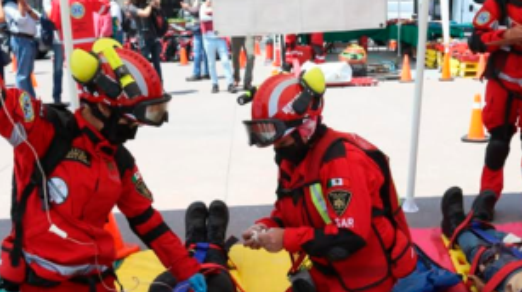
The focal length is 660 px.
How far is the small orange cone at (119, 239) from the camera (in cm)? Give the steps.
Opposite edges: (108, 214), (137, 251)
True size ≈ 34.0 cm
Apparent size = sqrt((137 - 108)^2 + (251 - 214)^2) = 47 px
Distance = focal length * true size / apparent size = 660 * 34.0 / 47 = 477.4 cm
